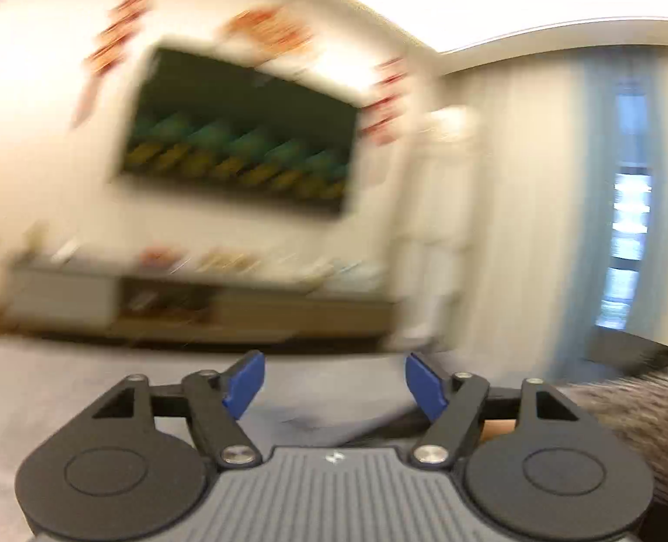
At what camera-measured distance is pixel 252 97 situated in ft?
5.207

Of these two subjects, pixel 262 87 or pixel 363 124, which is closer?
pixel 262 87

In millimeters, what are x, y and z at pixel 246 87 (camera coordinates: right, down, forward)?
(-483, -1026, 1558)

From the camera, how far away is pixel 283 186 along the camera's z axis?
5.892 ft

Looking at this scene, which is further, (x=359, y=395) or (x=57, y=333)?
(x=57, y=333)

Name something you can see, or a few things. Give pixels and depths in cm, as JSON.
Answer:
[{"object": "dark wall panel", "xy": [243, 128], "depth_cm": 160.8}]

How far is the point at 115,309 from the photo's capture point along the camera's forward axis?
125.8cm

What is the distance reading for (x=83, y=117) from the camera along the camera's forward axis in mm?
1229

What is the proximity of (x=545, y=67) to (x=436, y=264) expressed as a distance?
1.687m

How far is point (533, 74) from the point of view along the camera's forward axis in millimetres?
1666

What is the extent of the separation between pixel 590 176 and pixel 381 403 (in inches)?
73.05

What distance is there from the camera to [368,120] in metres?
1.967

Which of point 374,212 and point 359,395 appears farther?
point 374,212

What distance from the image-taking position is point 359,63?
188.3 centimetres

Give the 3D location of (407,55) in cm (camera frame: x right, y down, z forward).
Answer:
(55.6, -166.2, 205.8)

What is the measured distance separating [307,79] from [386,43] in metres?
0.778

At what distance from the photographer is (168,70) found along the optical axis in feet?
4.349

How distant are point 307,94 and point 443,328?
1787 millimetres
